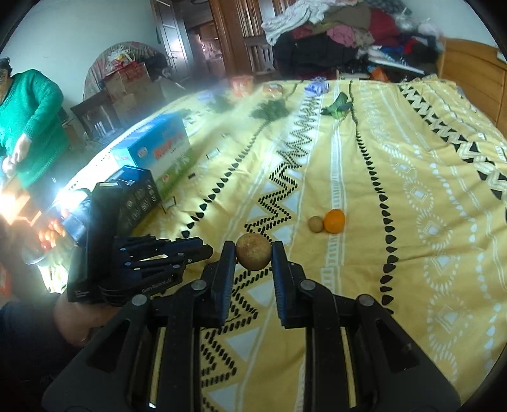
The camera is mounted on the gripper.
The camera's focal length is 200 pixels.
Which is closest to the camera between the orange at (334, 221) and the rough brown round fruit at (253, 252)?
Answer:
That's the rough brown round fruit.
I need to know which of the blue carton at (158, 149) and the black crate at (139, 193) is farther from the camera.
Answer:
The blue carton is more distant.
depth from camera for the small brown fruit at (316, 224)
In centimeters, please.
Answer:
The depth is 28 centimeters.
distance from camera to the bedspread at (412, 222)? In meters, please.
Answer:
0.23 meters or so.
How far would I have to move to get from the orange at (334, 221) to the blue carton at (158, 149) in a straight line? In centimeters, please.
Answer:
Best guess: 37 centimeters.
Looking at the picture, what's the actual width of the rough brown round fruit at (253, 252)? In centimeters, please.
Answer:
2 centimeters, roughly.
